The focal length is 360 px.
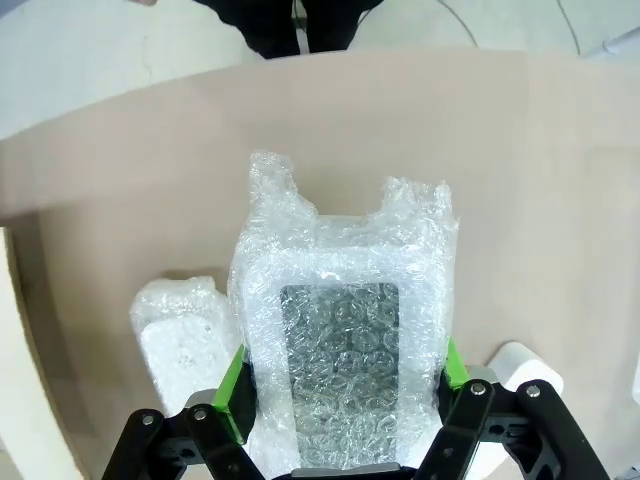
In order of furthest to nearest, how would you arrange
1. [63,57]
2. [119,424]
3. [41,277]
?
[63,57], [119,424], [41,277]

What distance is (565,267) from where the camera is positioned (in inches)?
11.60

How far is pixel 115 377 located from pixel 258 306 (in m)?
0.304

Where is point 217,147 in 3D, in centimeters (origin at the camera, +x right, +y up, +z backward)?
(-8.5, 8.1, -28.7)

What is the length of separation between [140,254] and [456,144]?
0.293 m

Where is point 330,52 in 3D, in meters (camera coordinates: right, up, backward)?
(0.009, 0.161, -0.275)

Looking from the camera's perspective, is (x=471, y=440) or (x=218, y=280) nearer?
(x=471, y=440)

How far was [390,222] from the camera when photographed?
11.7 centimetres

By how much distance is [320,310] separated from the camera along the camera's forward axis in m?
0.115

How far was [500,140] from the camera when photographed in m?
0.281

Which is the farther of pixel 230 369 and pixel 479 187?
pixel 479 187

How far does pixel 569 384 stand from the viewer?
31.2 cm

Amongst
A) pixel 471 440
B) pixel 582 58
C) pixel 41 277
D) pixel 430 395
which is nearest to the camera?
pixel 471 440

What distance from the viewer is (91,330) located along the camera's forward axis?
0.312 m

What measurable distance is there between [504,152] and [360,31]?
108.8 cm

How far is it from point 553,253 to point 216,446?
0.328 metres

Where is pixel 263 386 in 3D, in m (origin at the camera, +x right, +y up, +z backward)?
(-0.020, -0.049, -0.119)

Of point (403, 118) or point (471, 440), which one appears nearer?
point (471, 440)

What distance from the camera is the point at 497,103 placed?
0.906 feet

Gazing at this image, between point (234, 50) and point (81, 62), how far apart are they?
0.670m

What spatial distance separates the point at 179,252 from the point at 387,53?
248mm

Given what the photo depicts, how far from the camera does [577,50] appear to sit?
43.97 inches

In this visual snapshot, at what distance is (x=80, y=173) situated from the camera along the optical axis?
11.47 inches
